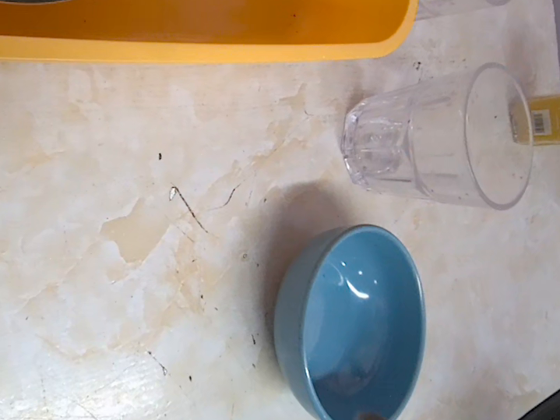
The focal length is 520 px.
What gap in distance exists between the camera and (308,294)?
1.019 feet

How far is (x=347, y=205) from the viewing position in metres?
0.407

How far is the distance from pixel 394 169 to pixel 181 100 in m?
0.155

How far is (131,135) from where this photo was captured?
27.3 cm

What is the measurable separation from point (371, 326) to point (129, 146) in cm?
21.1

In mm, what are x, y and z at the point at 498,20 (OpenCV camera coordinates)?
(202, -175, 567)

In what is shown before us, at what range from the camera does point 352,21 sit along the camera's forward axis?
343 mm

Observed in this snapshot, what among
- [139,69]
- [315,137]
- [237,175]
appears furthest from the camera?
[315,137]

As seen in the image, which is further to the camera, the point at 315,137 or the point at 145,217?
the point at 315,137

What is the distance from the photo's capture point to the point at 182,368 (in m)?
0.302

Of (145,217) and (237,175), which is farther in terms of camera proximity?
(237,175)

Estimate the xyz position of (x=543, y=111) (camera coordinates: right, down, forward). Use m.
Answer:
(0.234, -0.091, 0.565)

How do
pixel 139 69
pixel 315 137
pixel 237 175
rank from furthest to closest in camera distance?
pixel 315 137 > pixel 237 175 > pixel 139 69

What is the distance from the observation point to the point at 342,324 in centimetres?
38.4

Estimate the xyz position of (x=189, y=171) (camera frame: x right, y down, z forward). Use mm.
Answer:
(-53, -21, 302)

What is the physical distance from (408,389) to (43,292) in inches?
9.66

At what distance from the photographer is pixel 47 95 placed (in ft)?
0.776

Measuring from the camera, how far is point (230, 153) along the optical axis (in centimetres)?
32.4

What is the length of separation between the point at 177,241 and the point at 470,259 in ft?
1.028

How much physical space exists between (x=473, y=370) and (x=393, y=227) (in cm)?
15.8

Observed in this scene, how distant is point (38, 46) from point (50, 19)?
0.082 meters

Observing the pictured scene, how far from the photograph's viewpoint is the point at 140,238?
0.279m

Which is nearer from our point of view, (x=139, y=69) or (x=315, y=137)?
(x=139, y=69)
